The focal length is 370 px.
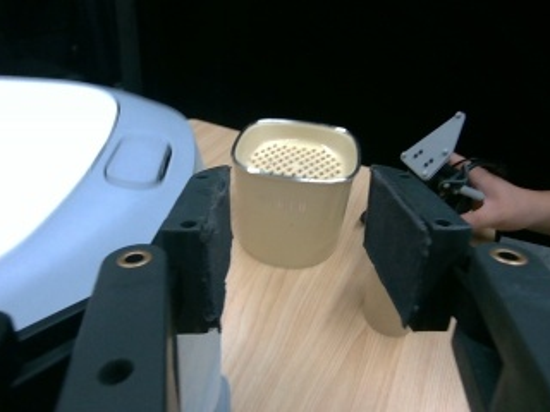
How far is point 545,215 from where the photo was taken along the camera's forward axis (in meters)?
0.445

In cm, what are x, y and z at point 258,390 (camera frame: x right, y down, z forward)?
(-1.4, 16.3, 32.8)

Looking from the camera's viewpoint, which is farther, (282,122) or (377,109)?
(377,109)

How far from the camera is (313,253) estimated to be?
0.444m

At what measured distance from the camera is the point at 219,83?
1455 mm

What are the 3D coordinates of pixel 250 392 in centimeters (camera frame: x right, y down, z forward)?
(-2.2, 16.4, 32.6)

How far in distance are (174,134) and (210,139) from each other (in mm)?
550

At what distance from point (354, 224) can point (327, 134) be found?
0.456 ft

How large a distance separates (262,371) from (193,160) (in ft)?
0.818

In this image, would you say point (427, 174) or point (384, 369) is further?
point (427, 174)

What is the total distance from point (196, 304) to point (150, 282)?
18 millimetres

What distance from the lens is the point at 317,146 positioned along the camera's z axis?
481 millimetres

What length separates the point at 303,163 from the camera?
0.452 m

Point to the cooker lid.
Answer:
(14, 172)

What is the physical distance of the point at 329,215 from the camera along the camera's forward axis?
415mm

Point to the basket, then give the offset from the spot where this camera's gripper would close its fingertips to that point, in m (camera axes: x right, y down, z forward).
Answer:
[296,194], offset (0.017, -0.007, 0.280)

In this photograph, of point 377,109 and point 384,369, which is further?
point 377,109

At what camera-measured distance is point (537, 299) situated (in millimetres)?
60

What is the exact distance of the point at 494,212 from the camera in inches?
16.89
